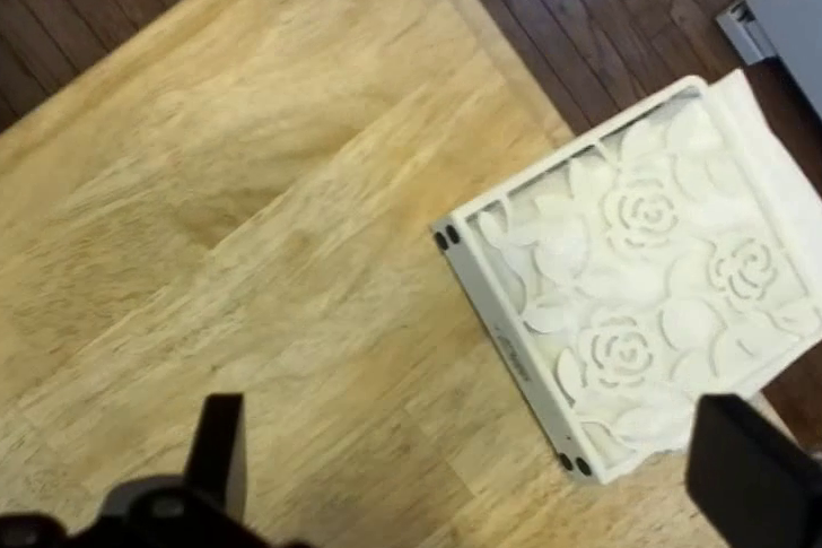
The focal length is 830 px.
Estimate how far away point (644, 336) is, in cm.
41.8
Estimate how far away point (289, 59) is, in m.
0.432
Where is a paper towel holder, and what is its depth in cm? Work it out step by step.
Location: (634, 285)
Edge pixels: (507, 365), (812, 186)
Apparent span = sqrt((812 - 507)^2 + (365 - 186)^2) = 354 px
True span ≈ 19.1 cm
Distance = focal length * true span / apparent span = 830 * 19.1 / 354 = 44.8 cm
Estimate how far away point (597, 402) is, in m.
0.412
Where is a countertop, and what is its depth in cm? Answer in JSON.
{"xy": [174, 241], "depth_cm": 42.4}
